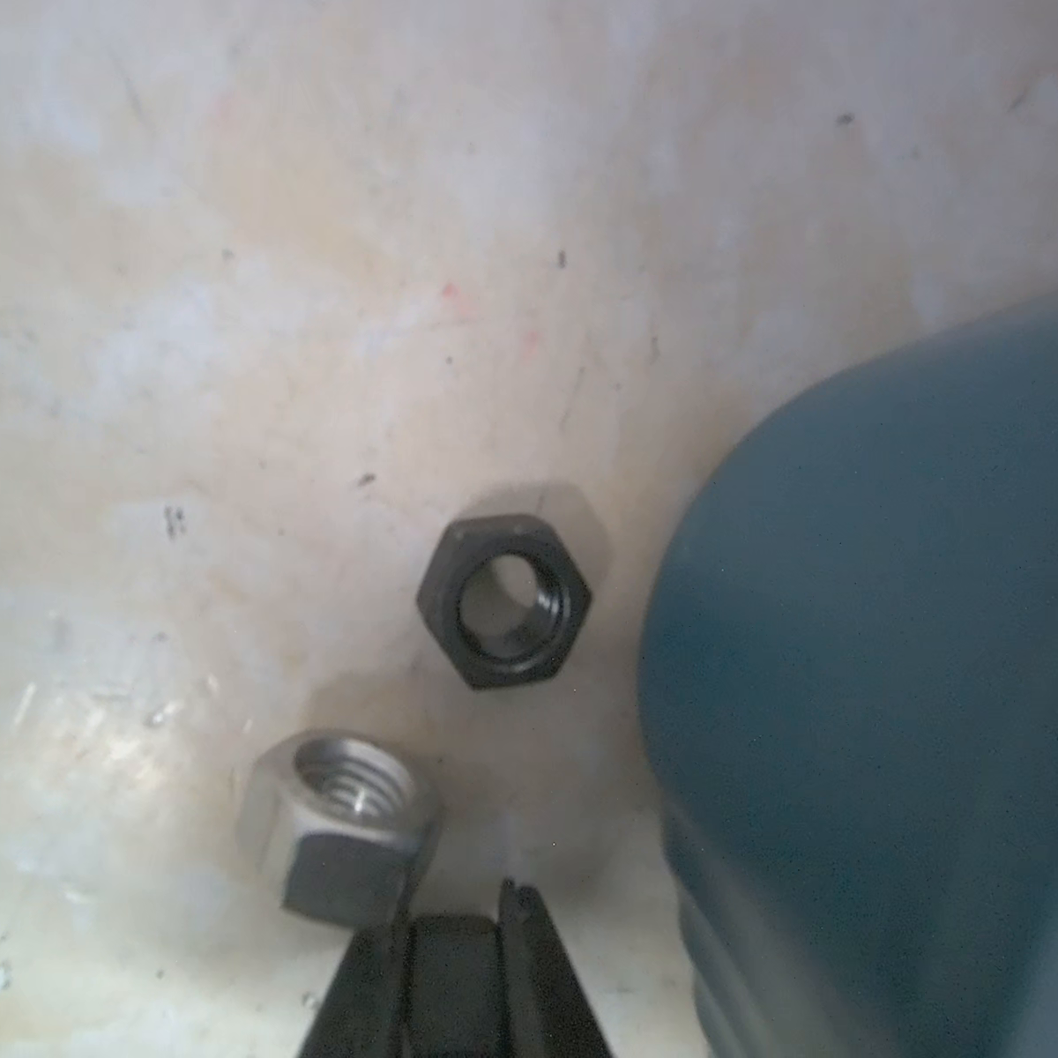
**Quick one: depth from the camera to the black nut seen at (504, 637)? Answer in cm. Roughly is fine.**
9 centimeters.

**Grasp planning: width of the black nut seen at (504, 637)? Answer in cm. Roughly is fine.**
2 centimeters.

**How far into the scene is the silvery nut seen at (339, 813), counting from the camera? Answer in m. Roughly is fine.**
0.08 meters.

